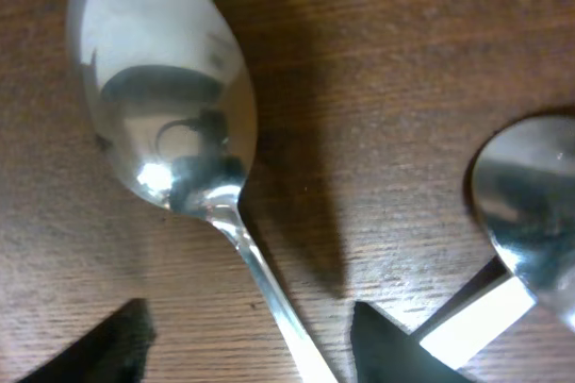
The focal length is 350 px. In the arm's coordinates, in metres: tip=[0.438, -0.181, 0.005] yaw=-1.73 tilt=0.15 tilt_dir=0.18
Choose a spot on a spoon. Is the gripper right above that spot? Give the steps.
Spoon: pixel (155, 52)
Spot straight below the gripper: (247, 292)
Gap right in the picture ~ -0.020 m
Gap up in the picture ~ 0.068 m
Picture right, in the arm's axes = (cos(yaw), sin(yaw)) = (cos(-1.73), sin(-1.73)) = (-0.159, -0.987)
Picture up, in the arm's axes = (-sin(yaw), cos(yaw)) = (0.987, -0.159)
Move = gap right * picture right + gap up * picture up = -0.020 * (-0.159, -0.987) + 0.068 * (0.987, -0.159) = (0.070, 0.009) m
Target = tip + move = (0.438, -0.181) + (0.070, 0.009) = (0.508, -0.172) m
Length of the move = sqrt(0.070**2 + 0.009**2) = 0.071 m
Lined up (within 0.02 m)? 0.071 >= 0.02, so no
